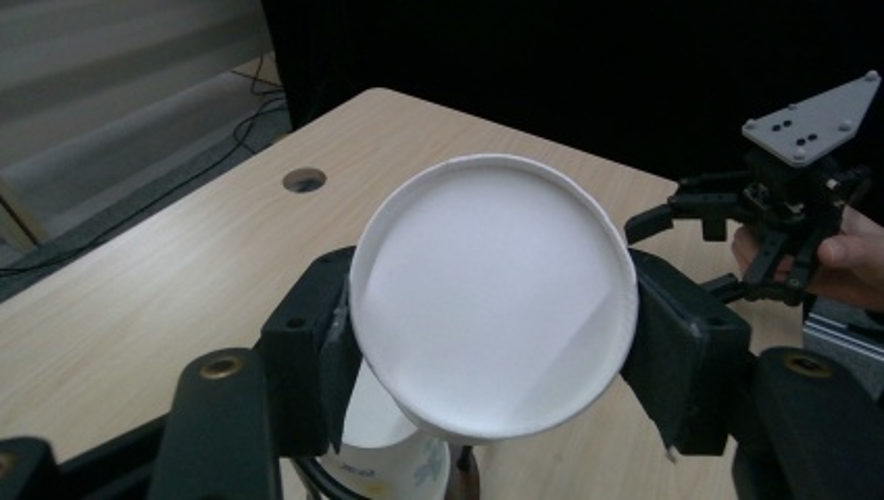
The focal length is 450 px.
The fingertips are 0.229 m off the table.
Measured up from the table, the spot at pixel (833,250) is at 0.123 m.
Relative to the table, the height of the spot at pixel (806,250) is 0.120 m.
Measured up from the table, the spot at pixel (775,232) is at 0.117 m.
